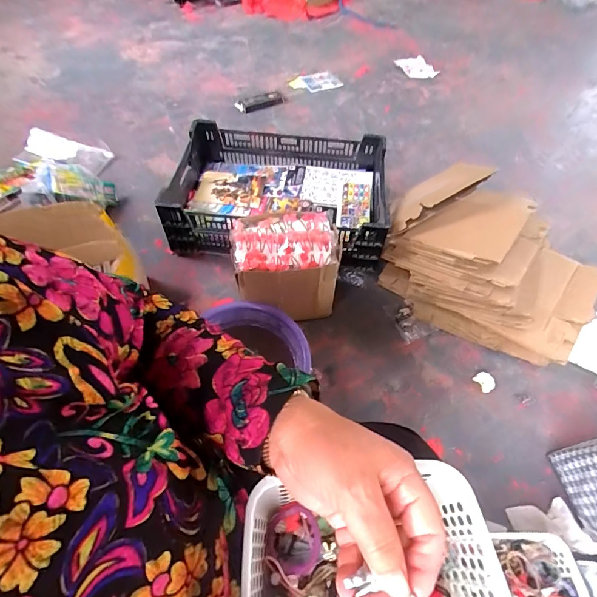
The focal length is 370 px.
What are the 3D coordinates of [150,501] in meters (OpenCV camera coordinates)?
(-0.081, 0.112, 0.204)

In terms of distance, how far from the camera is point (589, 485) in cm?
68.9

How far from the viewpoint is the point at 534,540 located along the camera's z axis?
65.1 centimetres

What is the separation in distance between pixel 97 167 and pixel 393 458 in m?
1.490

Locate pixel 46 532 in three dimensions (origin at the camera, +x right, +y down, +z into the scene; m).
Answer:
(-0.110, 0.102, 0.162)

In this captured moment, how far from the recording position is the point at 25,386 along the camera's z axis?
0.167 meters

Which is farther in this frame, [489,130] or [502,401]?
[489,130]

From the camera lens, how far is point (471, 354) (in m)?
0.938

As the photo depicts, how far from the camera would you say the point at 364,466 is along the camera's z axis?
205 millimetres

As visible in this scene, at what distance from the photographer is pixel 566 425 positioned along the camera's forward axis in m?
0.848

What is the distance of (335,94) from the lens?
161.4 cm

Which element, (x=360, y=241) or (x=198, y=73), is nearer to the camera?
(x=360, y=241)

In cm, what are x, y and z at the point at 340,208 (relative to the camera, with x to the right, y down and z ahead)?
(12.7, -27.1, 111.3)

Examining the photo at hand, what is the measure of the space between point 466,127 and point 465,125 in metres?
0.014

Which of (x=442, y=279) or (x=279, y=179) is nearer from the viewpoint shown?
(x=442, y=279)

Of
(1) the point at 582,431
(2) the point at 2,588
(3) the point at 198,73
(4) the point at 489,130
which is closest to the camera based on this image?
(2) the point at 2,588

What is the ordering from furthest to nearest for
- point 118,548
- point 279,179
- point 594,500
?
point 279,179
point 594,500
point 118,548

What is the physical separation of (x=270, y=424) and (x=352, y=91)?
1.730 m

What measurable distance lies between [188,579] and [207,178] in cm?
115.0

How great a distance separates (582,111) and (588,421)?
1.456 meters

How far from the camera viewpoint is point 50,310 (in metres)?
0.179

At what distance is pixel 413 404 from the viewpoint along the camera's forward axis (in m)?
0.861

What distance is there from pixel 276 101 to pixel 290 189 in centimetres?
58.7
